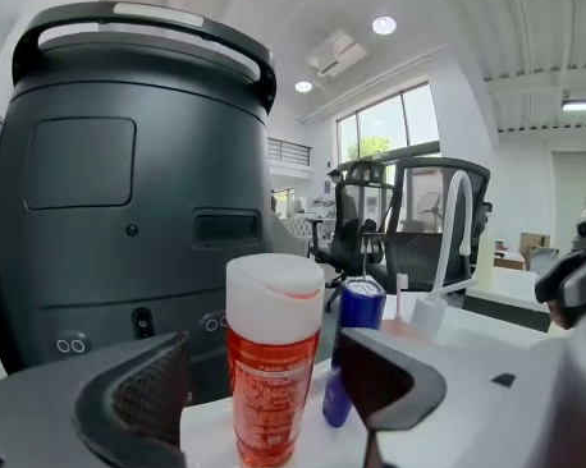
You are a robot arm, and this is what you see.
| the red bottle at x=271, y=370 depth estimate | 9 cm |
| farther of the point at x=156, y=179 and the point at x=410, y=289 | the point at x=410, y=289 |
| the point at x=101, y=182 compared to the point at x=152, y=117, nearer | the point at x=101, y=182 |
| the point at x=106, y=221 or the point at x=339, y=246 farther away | the point at x=339, y=246 |
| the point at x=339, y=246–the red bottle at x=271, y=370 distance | 142 cm |
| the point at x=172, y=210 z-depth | 23 cm |
